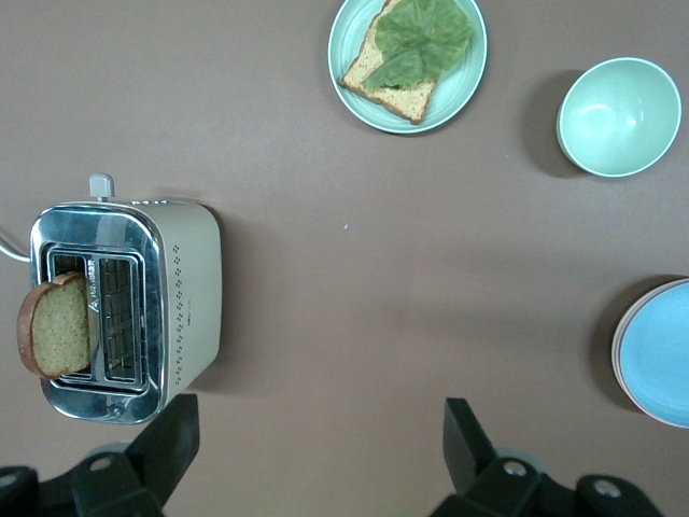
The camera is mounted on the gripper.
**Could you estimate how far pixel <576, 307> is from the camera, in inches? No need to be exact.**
about 23 in

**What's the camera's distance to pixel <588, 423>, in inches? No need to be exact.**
about 24 in

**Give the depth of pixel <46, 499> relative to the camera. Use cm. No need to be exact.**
about 10 cm

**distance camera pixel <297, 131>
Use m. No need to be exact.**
about 0.57 m

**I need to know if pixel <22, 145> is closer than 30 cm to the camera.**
no

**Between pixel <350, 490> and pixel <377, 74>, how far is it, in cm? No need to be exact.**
about 61 cm

